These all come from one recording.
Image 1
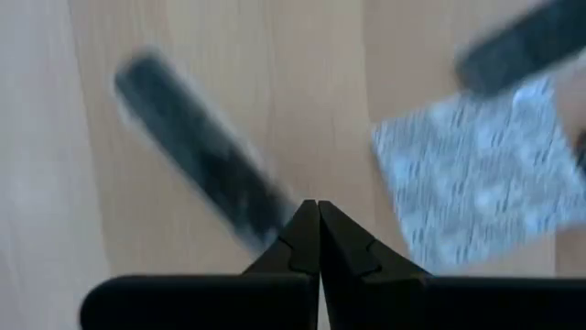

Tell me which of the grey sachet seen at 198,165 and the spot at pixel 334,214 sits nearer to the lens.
The spot at pixel 334,214.

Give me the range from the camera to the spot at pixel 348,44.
14.5 centimetres.

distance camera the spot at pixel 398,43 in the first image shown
14.4 centimetres.

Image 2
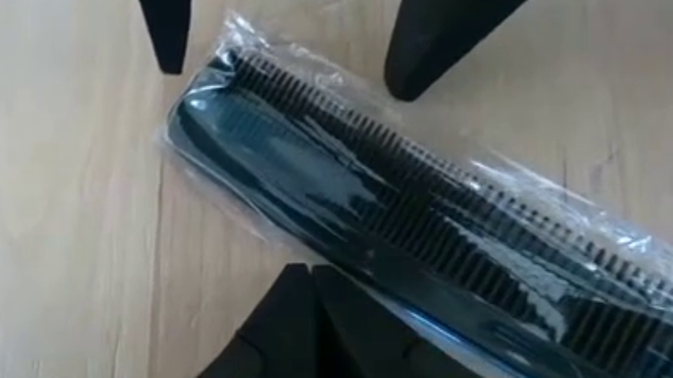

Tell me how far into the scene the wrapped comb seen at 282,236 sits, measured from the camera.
10.5 centimetres.

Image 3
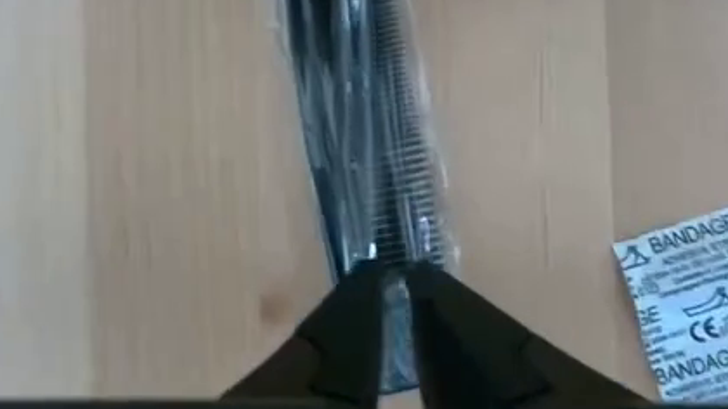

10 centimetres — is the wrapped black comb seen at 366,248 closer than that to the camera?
No.

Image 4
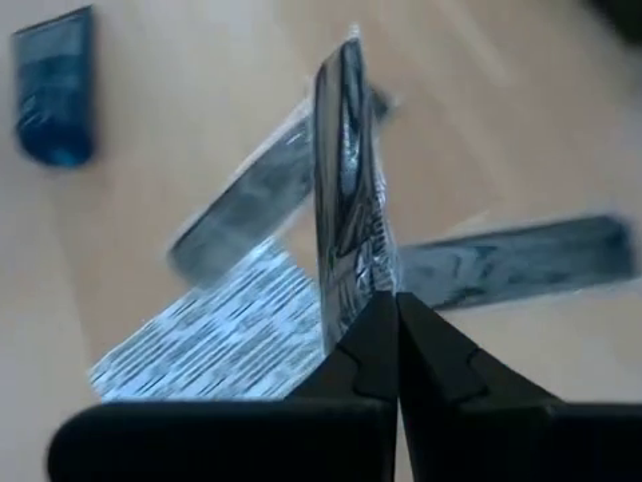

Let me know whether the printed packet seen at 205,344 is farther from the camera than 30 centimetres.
No.

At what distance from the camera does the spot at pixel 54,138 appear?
20.2 centimetres.

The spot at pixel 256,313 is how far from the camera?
18.3 centimetres.

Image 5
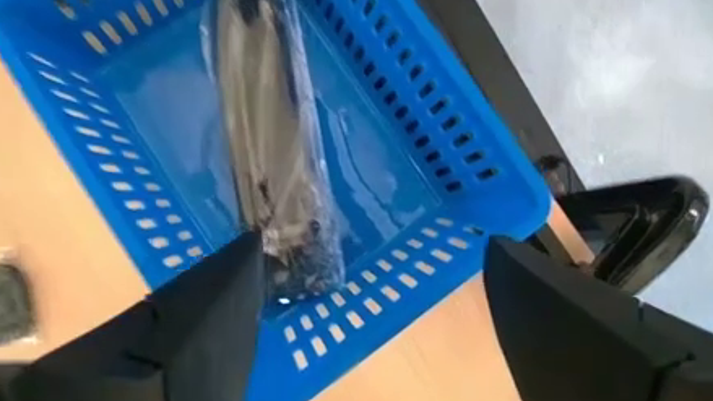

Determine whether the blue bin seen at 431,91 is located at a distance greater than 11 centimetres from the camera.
Yes.

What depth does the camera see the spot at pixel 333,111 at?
21.3 centimetres.

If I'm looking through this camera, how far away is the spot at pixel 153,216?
16.5 centimetres.

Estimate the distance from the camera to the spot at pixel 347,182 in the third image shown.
14.6 centimetres.

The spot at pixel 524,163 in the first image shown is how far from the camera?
15.0 centimetres.

